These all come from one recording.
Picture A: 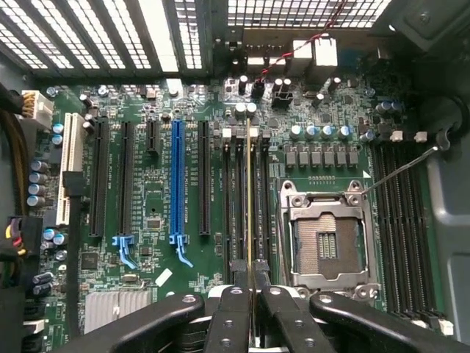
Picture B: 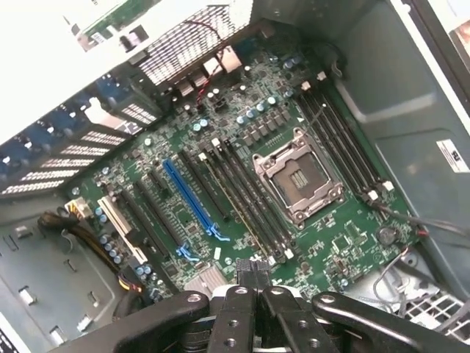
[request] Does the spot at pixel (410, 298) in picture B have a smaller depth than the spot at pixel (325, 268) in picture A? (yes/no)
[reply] No
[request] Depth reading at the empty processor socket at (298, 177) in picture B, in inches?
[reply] Approx. 13.2 in
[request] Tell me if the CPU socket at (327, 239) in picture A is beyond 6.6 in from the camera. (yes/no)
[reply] Yes
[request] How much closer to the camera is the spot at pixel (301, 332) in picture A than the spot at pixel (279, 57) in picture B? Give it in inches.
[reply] 9.7 in
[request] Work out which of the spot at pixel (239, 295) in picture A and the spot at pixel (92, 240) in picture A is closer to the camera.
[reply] The spot at pixel (239, 295) in picture A
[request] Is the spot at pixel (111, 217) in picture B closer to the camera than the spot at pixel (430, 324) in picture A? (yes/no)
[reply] No
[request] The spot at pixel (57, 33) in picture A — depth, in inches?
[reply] Approx. 7.4 in
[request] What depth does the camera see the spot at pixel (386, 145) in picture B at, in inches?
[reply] Approx. 12.2 in
